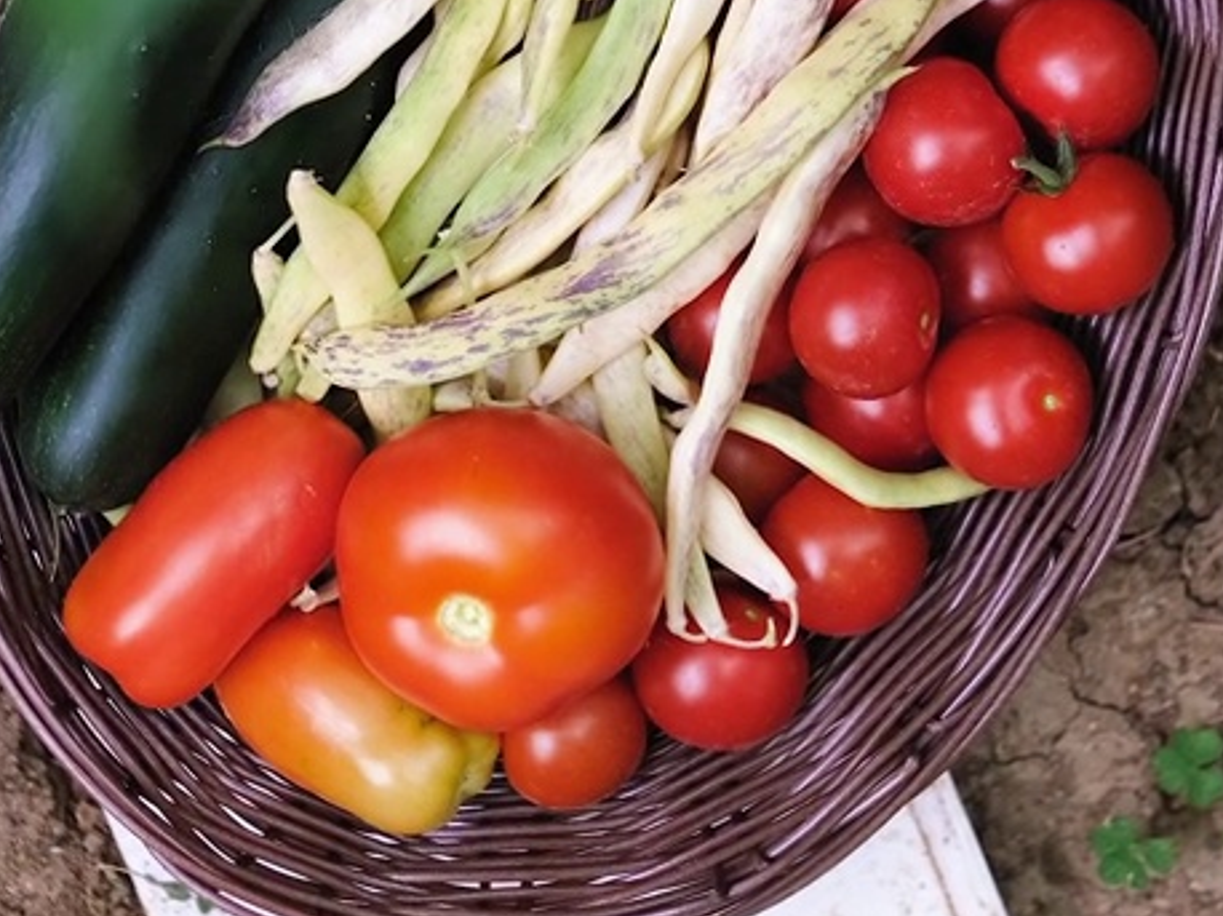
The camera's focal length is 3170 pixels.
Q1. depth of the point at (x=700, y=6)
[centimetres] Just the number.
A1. 58.0

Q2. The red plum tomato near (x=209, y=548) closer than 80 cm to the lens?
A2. Yes.

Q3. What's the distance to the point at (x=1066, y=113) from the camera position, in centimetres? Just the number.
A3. 57.7

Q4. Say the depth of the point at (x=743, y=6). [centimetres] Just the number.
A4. 58.3

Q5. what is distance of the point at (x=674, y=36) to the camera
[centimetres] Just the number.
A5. 58.2

